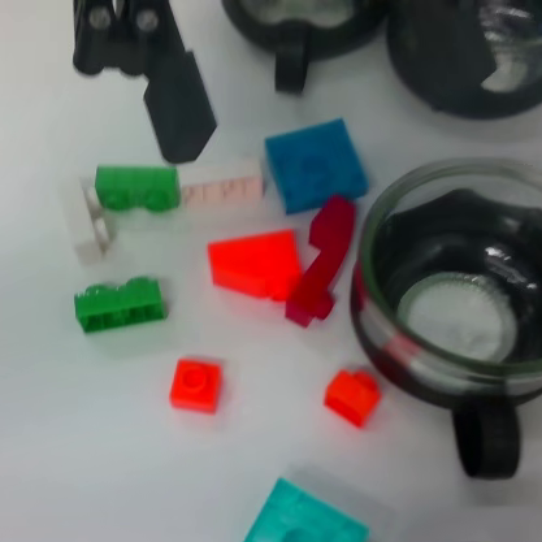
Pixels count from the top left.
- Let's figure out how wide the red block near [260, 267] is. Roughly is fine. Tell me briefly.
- The estimated width of the red block near [260, 267] is 2 cm.
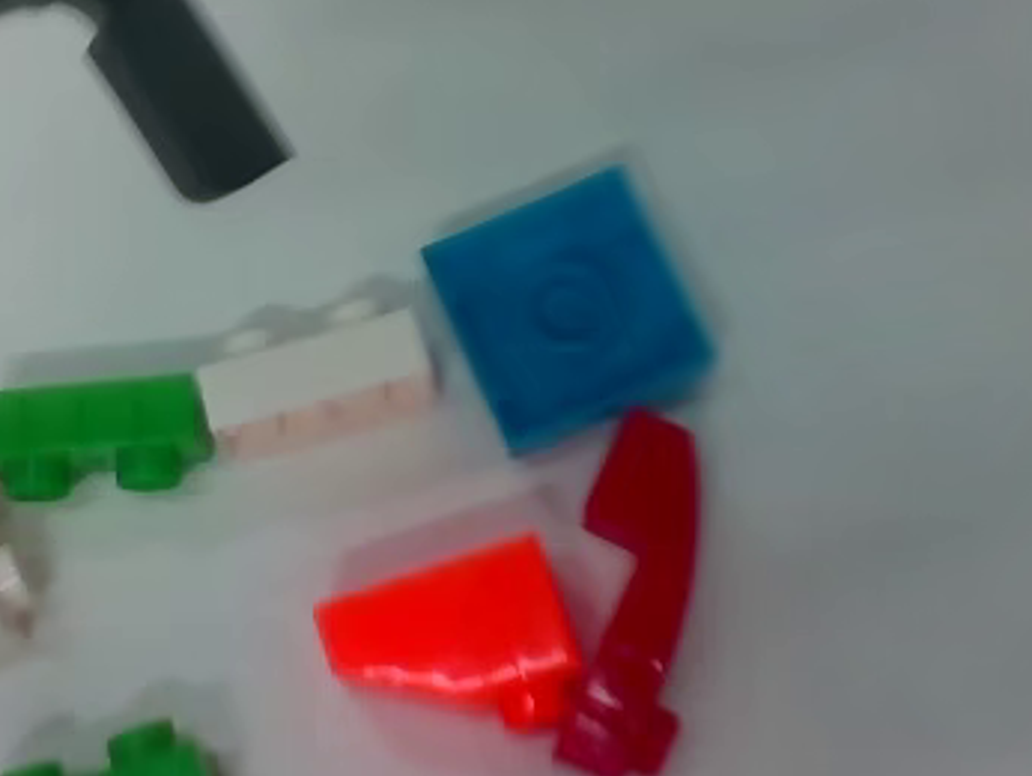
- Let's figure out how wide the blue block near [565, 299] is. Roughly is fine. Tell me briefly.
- The estimated width of the blue block near [565, 299] is 3 cm.
